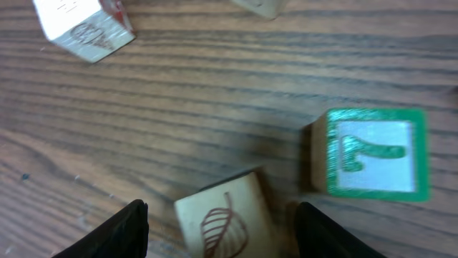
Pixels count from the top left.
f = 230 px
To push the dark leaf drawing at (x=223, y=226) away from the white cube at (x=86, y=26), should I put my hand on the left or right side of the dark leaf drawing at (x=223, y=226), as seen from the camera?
Left.
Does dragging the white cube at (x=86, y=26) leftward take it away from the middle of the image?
Yes.
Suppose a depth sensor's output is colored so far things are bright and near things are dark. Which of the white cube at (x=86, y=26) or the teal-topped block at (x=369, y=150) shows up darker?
The teal-topped block.
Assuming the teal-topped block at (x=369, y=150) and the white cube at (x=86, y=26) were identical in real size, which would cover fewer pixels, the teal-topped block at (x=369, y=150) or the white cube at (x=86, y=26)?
The white cube.
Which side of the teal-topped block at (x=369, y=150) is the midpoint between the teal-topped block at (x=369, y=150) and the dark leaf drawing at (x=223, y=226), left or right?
Left.
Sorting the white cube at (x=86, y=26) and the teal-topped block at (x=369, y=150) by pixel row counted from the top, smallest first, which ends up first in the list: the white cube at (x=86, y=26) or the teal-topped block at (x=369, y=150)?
The white cube.
